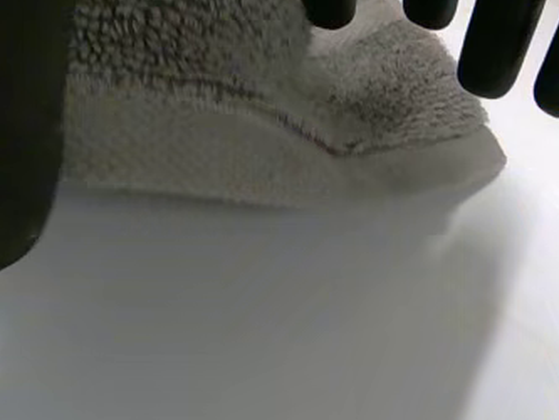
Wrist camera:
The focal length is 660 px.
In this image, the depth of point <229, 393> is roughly fifteen centimetres.
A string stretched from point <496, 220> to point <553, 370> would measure five centimetres.
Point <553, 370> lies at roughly nineteen centimetres from the camera.
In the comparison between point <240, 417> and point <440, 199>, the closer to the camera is point <240, 417>.
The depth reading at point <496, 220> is twenty-two centimetres.
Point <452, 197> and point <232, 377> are ten centimetres apart.
